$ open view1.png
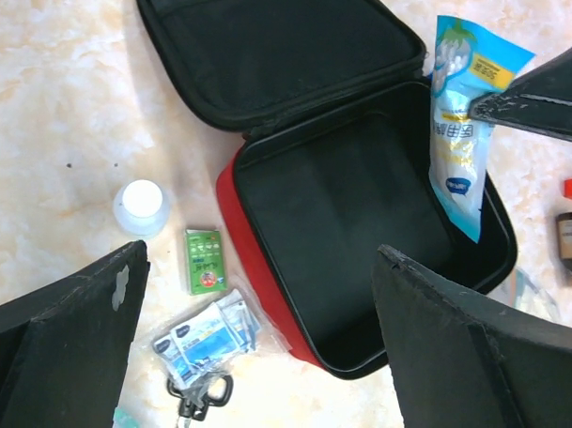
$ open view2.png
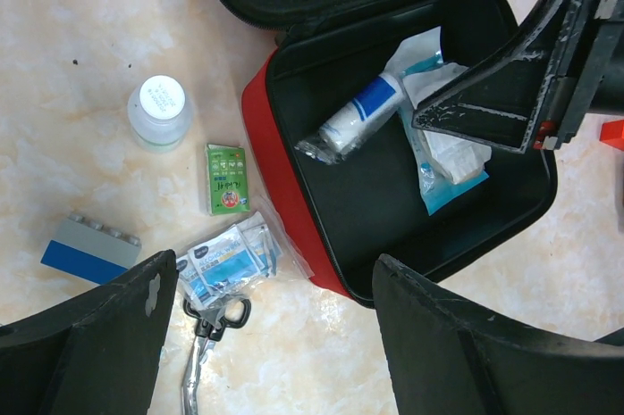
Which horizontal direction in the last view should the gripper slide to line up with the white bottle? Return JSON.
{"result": "left"}
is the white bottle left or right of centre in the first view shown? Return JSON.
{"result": "left"}
